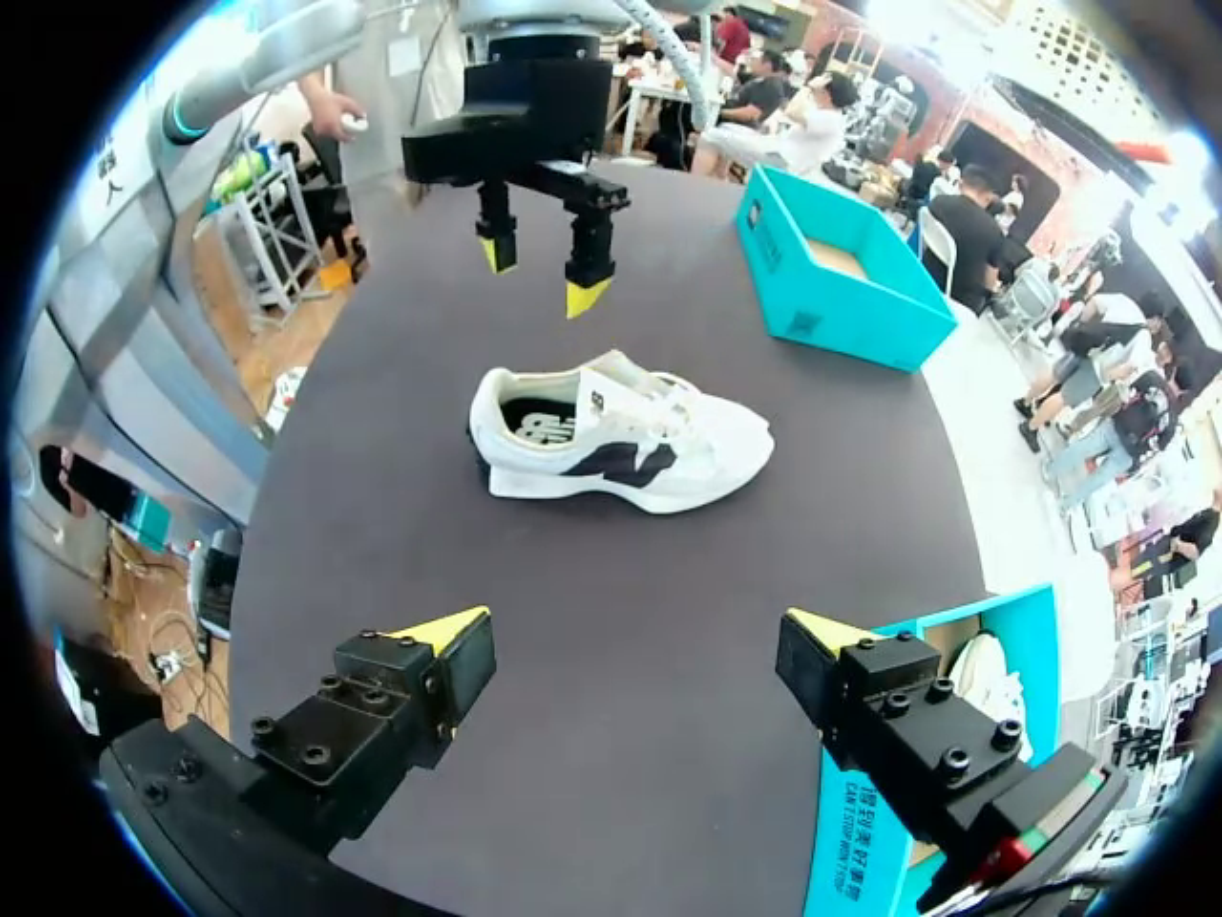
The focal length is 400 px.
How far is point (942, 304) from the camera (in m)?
0.481
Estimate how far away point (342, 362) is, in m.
0.410
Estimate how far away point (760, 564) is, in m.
0.384
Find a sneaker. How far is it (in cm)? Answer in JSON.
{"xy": [611, 440], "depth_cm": 31.9}
